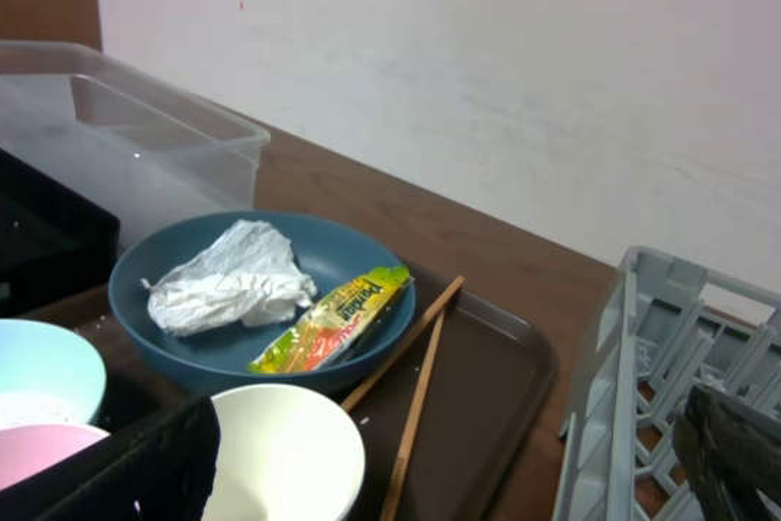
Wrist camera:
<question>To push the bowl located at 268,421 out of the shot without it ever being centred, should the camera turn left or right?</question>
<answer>Right</answer>
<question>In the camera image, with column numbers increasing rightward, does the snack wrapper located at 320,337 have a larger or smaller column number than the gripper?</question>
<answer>Smaller</answer>
